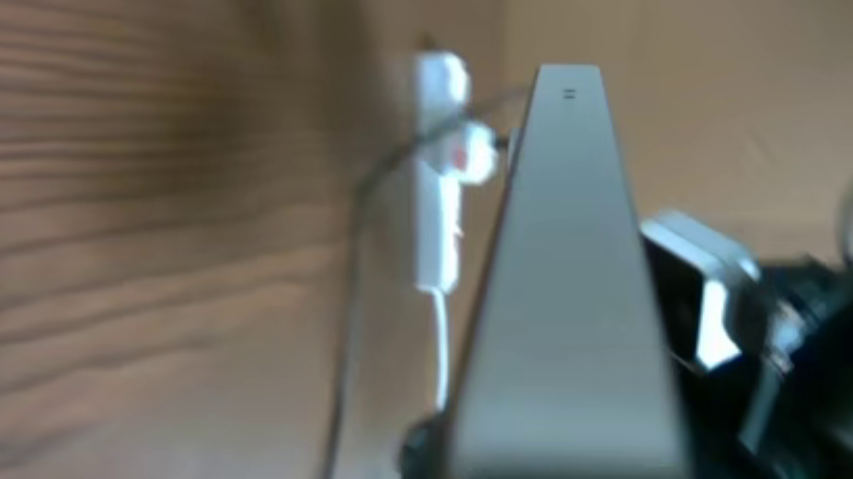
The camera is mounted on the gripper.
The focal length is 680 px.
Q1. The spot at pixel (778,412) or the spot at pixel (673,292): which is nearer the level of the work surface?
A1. The spot at pixel (673,292)

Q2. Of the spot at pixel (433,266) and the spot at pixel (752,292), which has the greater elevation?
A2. The spot at pixel (752,292)

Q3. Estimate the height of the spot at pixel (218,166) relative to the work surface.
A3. 0 mm

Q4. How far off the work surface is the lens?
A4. 165 mm

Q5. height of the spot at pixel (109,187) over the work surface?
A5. 0 mm

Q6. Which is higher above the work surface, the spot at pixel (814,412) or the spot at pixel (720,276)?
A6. The spot at pixel (814,412)

